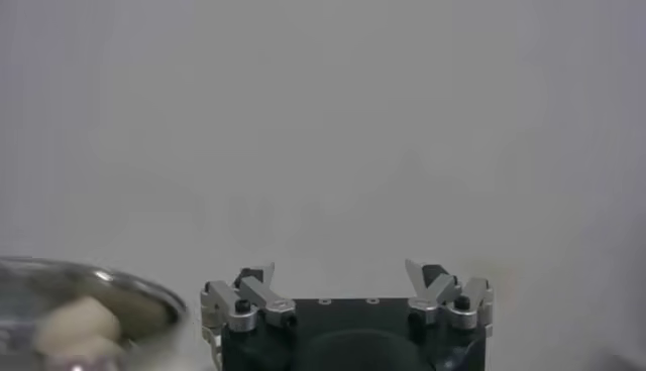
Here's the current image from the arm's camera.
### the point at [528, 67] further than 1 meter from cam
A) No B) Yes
A)

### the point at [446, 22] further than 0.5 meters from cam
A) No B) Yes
B)

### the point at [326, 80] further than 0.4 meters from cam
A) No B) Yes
B)

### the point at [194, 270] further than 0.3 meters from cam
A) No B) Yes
B)

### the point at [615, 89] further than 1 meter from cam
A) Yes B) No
B)

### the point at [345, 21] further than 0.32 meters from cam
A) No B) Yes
B)

